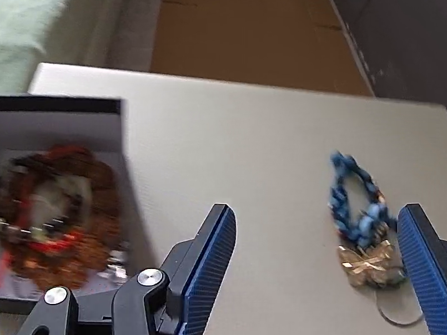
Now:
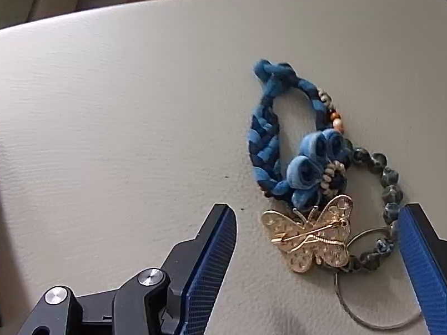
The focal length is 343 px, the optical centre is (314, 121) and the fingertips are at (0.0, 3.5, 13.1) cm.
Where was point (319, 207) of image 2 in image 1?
[372, 247]
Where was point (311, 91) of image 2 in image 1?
[366, 177]
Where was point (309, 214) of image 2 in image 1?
[367, 251]
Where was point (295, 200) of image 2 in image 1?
[360, 242]
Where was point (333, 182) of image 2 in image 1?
[382, 235]
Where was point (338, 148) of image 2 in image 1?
[385, 215]
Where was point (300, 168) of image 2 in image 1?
[368, 224]
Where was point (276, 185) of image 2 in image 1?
[351, 233]
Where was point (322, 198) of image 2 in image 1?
[373, 243]
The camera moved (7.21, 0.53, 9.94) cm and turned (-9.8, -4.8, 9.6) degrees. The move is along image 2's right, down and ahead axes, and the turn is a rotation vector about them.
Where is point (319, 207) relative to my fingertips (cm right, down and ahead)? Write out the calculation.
Match in image 1: (372, 247)
Lens distortion: too large to triangulate
Estimated depth: about 14.4 cm
Right of the camera = (x - centre x) * depth / focal length = (319 - 314) * 14.4 / 343 = 0.2 cm
Down from the camera = (y - centre y) * depth / focal length = (207 - 121) * 14.4 / 343 = 3.6 cm
From the fingertips = (right, down, depth) - fingertips = (0.2, 3.6, 14.4) - (0.0, 3.5, 13.1) = (0.2, 0.1, 1.3) cm
Between the fingers? maybe
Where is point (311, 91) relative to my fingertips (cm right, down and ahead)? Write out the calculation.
Match in image 1: (366, 177)
Lens distortion: small
With the camera's turn undone = (366, 177) rotated by (9.8, 4.8, -9.6) degrees = (399, 107)
Parallax in x = 399 - 311 = 88 px
Pixels from centre = 399 - 314 = 85 px
Depth = (focal length * move right - pixels from centre * move ahead) / parallax = (343 * 7.21 - 85 * 9.94) / 88 = (2473.03 - 844.9) / 88 = 1628.13 / 88 = 18.5 cm
Right of the camera = (x - centre x) * depth / focal length = (311 - 314) * 18.5 / 343 = -0.2 cm
Down from the camera = (y - centre y) * depth / focal length = (91 - 121) * 18.5 / 343 = -1.6 cm
From the fingertips = (right, down, depth) - fingertips = (-0.2, -1.6, 18.5) - (0.0, 3.5, 13.1) = (-0.2, -5.1, 5.4) cm
Between the fingers? no
